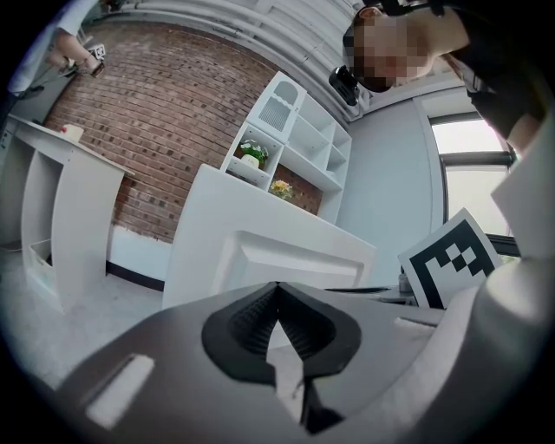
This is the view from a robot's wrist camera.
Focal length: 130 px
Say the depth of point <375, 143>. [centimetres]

Approx. 127.1 cm

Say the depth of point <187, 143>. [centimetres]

Approx. 75.7 cm

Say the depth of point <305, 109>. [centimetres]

Approx. 102.6 cm

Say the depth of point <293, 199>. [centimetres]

Approx. 125.8 cm

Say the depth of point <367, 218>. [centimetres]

Approx. 116.9 cm

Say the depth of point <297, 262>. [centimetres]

Approx. 16.3 cm

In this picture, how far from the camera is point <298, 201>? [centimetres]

Approx. 129.3 cm

